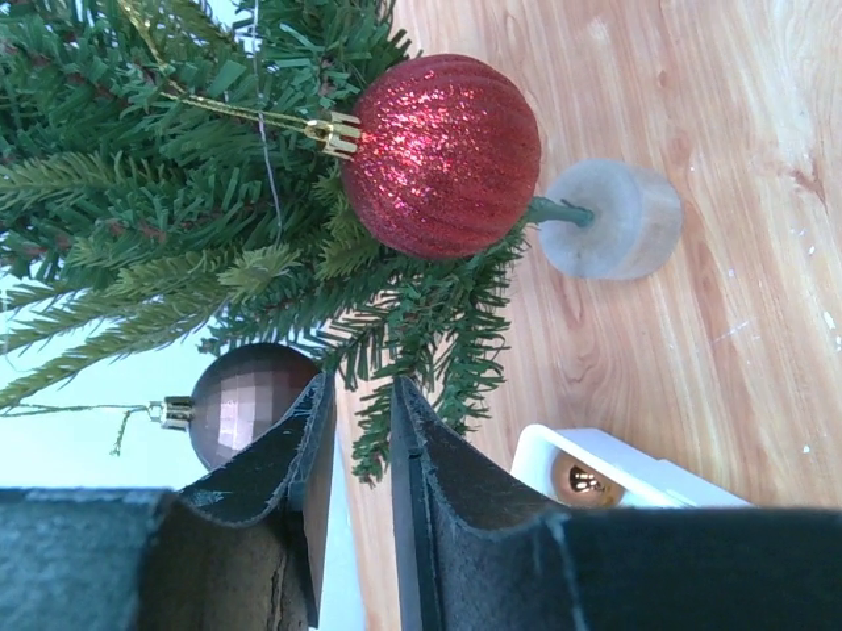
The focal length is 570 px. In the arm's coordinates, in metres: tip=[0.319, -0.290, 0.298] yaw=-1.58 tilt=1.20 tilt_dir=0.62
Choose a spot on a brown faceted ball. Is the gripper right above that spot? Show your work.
Brown faceted ball: at (254, 380)
Where the gripper would land: (797, 348)
Offset right in the image ~ -0.038 m
Offset up in the image ~ -0.002 m
Image right, in the arm's axes = (cos(yaw), sin(yaw)) = (cos(-1.58), sin(-1.58)) = (-0.009, -1.000)
Image up, in the arm's axes = (-sin(yaw), cos(yaw)) = (1.000, -0.009)
Move = offset right * image right + offset up * image up = -0.038 * (-0.009, -1.000) + (-0.002) * (1.000, -0.009) = (-0.002, 0.038) m
Target = tip + move = (0.319, -0.290) + (-0.002, 0.038) = (0.317, -0.252) m
Distance to move = sqrt((-0.002)**2 + 0.038**2) = 0.038 m
Lined up (within 0.02 m)? 0.038 >= 0.02, so no
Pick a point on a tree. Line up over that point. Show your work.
Tree: at (76, 108)
Where the gripper would land: (797, 348)
Offset right in the image ~ -0.053 m
Offset up in the image ~ 0.075 m
Image right, in the arm's axes = (cos(yaw), sin(yaw)) = (cos(-1.58), sin(-1.58)) = (-0.009, -1.000)
Image up, in the arm's axes = (-sin(yaw), cos(yaw)) = (1.000, -0.009)
Move = offset right * image right + offset up * image up = -0.053 * (-0.009, -1.000) + 0.075 * (1.000, -0.009) = (0.075, 0.052) m
Target = tip + move = (0.319, -0.290) + (0.075, 0.052) = (0.394, -0.238) m
Distance to move = sqrt(0.075**2 + 0.052**2) = 0.091 m
Lined up before moving (within 0.02 m)? 0.091 >= 0.02, so no
